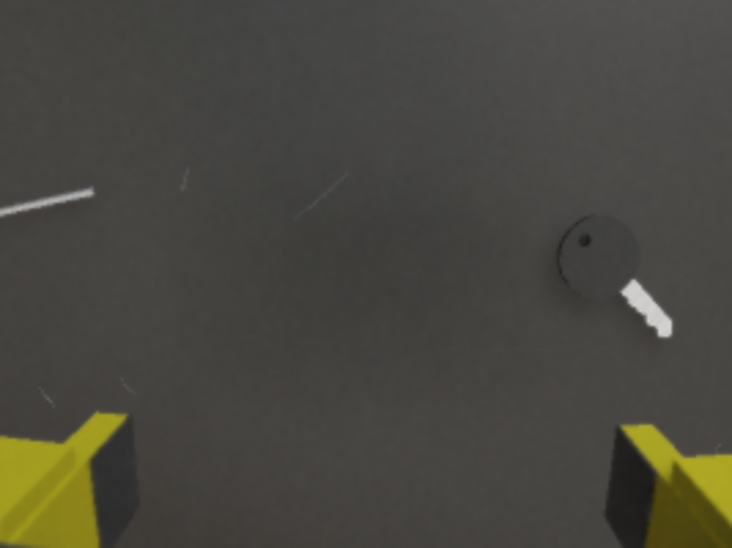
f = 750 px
Operator: How far back from the lens is the key at x=607, y=267?
(A) 154mm (B) 219mm
Robot: (B)
Operator: Guess how far pixel x=700, y=113 is from the lens.
(A) 350mm (B) 570mm (C) 215mm (D) 927mm
Robot: (C)
Operator: What distance is pixel x=341, y=160 from the camera at?
(A) 220mm (B) 441mm
Robot: (A)
Operator: Less than 400mm between the lens and pixel x=420, y=39?
(A) No (B) Yes
Robot: (B)
Operator: For this image, is pixel x=382, y=56 less than 100mm away from the camera?
(A) Yes (B) No
Robot: (B)
Operator: 100mm — is pixel x=640, y=412 closer than that to the camera?
(A) No (B) Yes
Robot: (A)
